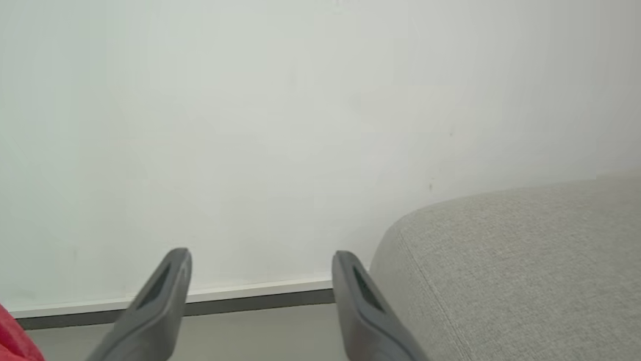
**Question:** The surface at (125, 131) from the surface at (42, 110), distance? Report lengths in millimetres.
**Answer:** About 155 millimetres.

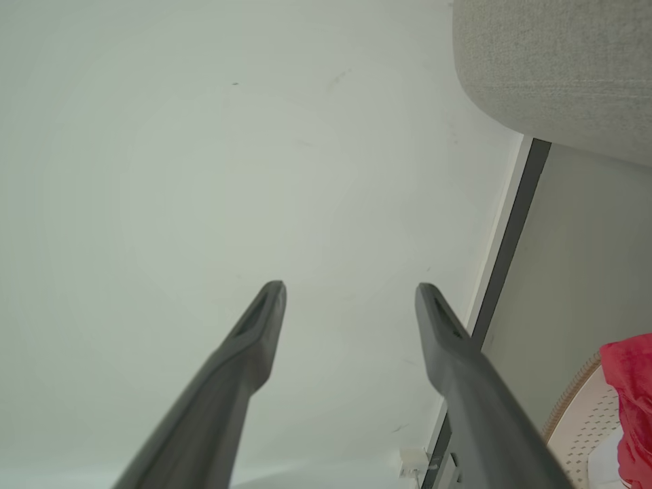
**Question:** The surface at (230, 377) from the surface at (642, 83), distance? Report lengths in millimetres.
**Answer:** About 227 millimetres.

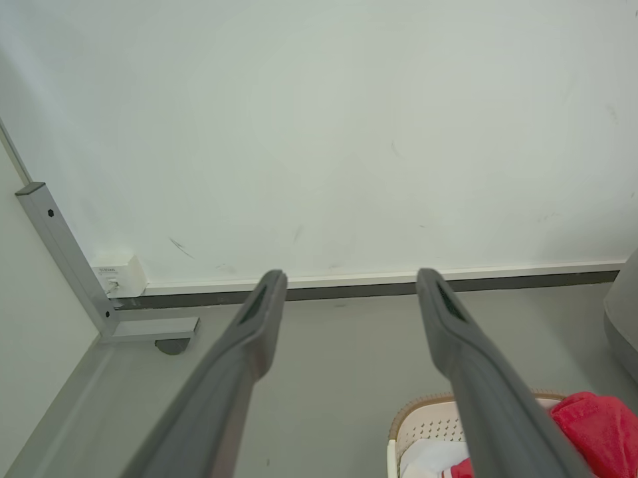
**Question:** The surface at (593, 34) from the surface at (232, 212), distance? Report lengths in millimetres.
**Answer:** About 749 millimetres.

